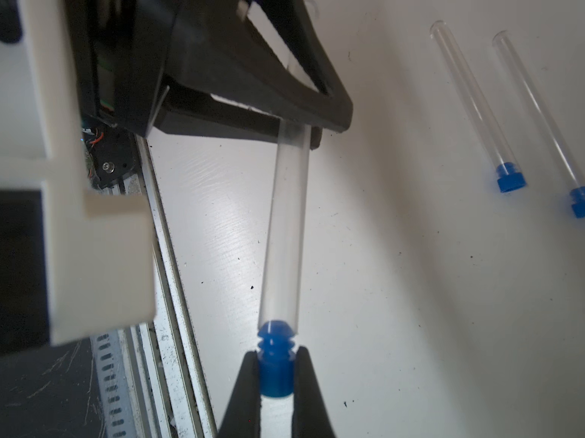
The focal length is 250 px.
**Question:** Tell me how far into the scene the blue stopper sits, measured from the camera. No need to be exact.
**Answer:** Approximately 3in.

